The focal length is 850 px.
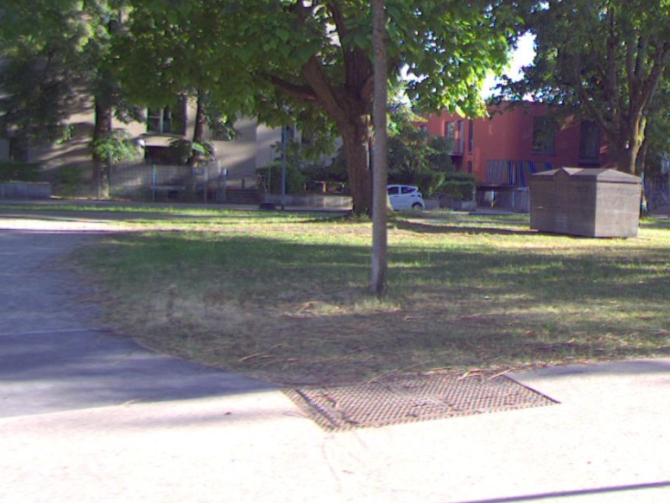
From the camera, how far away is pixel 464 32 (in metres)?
22.4

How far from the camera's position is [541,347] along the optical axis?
6.76m

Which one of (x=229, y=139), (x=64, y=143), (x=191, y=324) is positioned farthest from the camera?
(x=229, y=139)

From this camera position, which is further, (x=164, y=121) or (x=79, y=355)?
(x=164, y=121)

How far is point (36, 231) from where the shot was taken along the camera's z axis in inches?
576

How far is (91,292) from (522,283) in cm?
460

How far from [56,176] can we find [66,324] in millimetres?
42344

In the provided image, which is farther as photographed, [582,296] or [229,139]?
[229,139]

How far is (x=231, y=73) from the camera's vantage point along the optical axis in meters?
18.2

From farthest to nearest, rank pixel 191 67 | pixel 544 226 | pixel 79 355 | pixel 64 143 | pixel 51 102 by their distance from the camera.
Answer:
pixel 64 143 > pixel 51 102 > pixel 544 226 > pixel 191 67 > pixel 79 355

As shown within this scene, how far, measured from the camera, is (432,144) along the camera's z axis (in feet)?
166

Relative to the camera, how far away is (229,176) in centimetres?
5303

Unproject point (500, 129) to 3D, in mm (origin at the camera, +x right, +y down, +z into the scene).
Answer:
(13430, -9510, 67602)

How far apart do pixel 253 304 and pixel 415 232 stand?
9.85 metres

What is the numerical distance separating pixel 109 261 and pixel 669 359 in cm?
674

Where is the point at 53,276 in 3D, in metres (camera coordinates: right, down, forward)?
(-2.87, 0.24, 9.57)

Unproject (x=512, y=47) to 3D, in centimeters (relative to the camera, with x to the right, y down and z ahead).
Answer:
(464, -513, 2169)

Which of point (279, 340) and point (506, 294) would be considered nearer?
point (279, 340)

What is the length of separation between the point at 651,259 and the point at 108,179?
39.8 meters

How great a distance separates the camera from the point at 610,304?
8603 mm

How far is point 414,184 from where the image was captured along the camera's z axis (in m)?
50.4

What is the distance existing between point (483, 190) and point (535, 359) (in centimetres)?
5859

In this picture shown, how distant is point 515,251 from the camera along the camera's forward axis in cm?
1353
